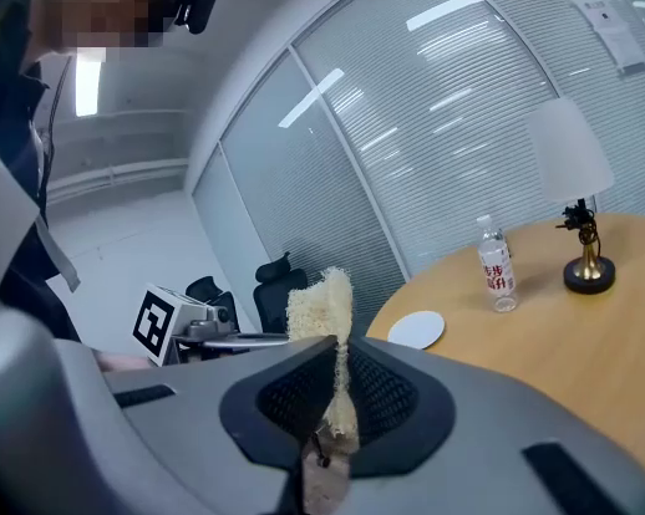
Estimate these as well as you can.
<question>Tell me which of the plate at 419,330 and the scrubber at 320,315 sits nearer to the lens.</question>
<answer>the scrubber</answer>
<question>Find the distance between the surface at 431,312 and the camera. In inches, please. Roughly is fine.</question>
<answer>18 inches</answer>
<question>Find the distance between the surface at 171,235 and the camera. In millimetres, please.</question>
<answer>2065 millimetres</answer>
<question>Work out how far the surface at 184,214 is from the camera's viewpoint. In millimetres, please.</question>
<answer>2207 millimetres</answer>
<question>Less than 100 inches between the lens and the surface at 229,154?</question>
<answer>yes</answer>
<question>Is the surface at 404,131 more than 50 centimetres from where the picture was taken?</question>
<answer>yes</answer>
